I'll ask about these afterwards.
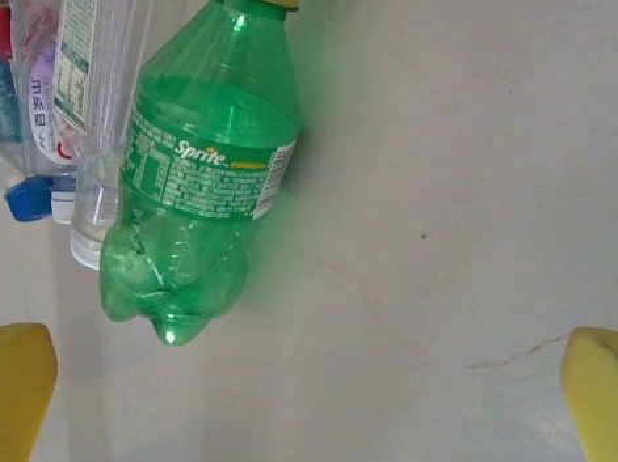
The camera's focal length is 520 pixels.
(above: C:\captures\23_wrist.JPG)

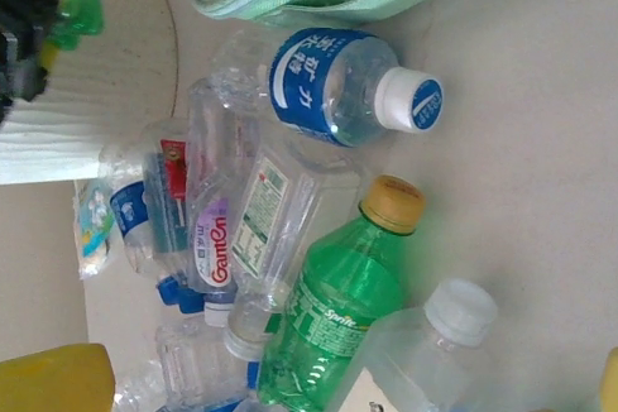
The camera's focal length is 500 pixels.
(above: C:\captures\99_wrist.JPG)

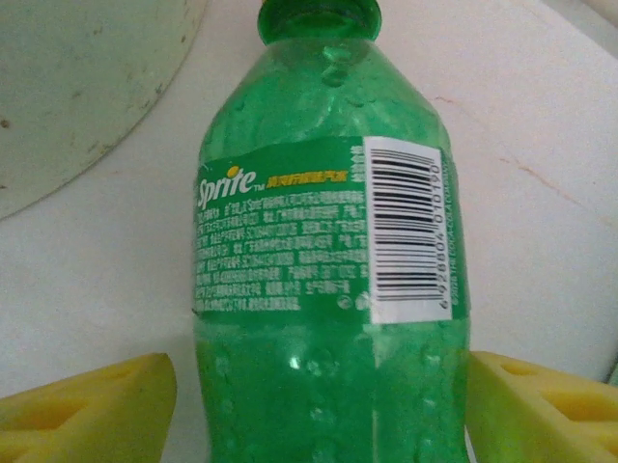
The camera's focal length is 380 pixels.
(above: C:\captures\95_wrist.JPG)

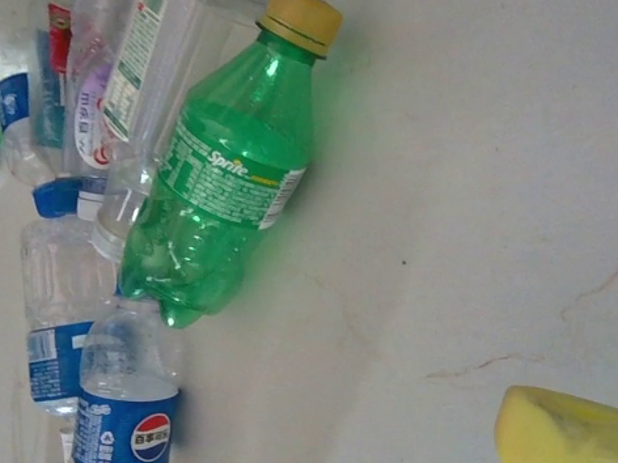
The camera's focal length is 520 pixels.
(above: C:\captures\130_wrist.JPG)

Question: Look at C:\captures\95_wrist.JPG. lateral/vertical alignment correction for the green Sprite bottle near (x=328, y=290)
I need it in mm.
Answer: Right: 2mm, up: 36mm

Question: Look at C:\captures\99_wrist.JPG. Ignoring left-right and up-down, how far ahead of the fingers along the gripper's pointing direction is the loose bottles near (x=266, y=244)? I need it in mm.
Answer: 178mm

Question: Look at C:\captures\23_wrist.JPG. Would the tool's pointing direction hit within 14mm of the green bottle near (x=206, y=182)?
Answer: No

